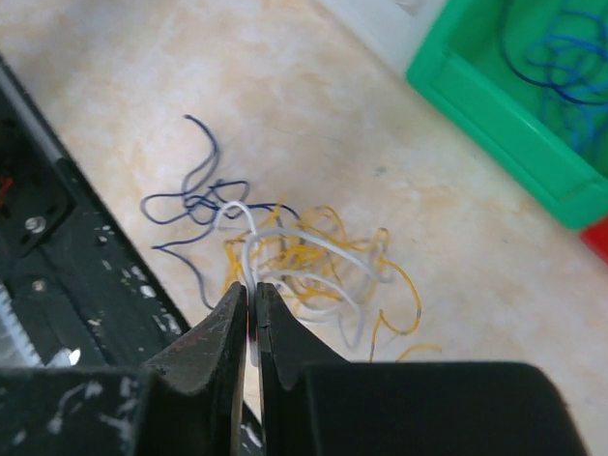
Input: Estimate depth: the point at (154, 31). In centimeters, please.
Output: 32.9cm.
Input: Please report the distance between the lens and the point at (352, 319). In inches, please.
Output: Approximately 10.3in.
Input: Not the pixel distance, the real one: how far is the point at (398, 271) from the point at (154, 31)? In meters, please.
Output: About 0.268m, straight-line.
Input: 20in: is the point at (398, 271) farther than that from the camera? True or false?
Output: False.
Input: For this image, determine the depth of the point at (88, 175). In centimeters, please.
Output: 32.9cm from the camera.
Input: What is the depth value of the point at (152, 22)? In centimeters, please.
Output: Close to 33.1cm.
